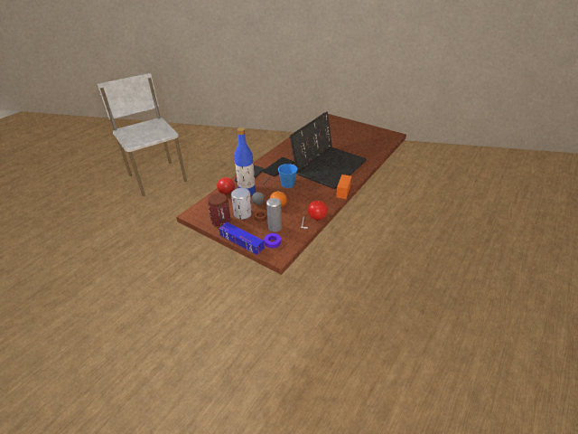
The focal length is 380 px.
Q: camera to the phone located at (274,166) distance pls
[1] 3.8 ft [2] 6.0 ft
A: [2]
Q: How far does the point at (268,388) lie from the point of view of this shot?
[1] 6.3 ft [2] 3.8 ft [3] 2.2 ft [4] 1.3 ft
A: [1]
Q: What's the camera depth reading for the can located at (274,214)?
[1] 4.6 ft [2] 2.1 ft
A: [1]
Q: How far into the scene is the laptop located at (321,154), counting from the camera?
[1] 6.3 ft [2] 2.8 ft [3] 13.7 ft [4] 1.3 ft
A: [1]
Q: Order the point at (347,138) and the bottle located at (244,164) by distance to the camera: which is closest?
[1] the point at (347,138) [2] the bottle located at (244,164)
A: [2]
